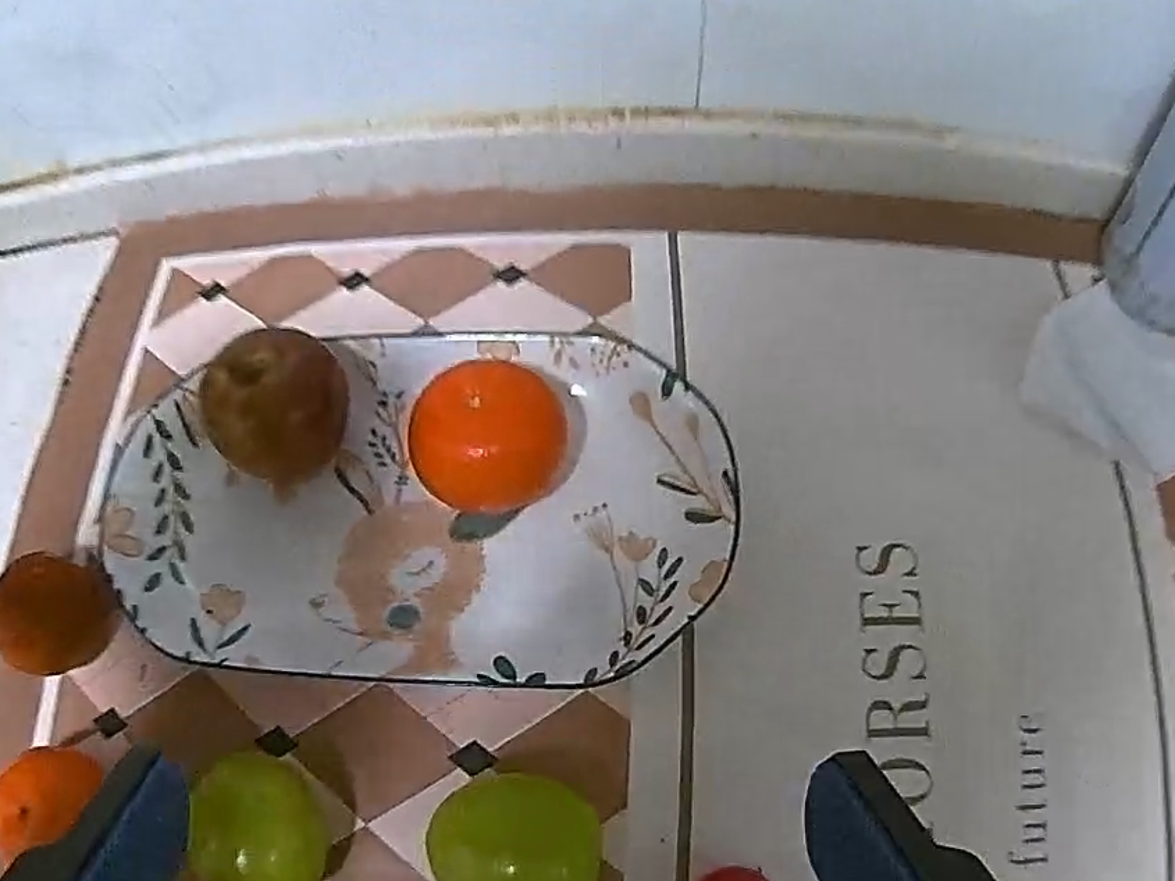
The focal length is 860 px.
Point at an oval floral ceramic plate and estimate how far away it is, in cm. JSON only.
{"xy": [640, 612], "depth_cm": 33.7}
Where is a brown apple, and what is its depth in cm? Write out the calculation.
Position in the image: (274, 403)
Edges: (229, 342), (326, 469)
Size in the image = sqrt((326 - 229)^2 + (469 - 342)^2) = 160 px
Physical size: about 6.9 cm
Depth = focal length * physical size / size in the image = 860 * 6.9 / 160 = 37.1 cm
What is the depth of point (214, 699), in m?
0.357
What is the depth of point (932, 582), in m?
0.337
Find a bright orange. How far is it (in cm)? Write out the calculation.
Position in the image: (487, 434)
Edges: (420, 482), (562, 389)
Size in the image = sqrt((562 - 420)^2 + (482 - 389)^2) = 170 px
Physical size: about 6.8 cm
Depth = focal length * physical size / size in the image = 860 * 6.8 / 170 = 34.4 cm
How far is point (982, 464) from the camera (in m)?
0.356
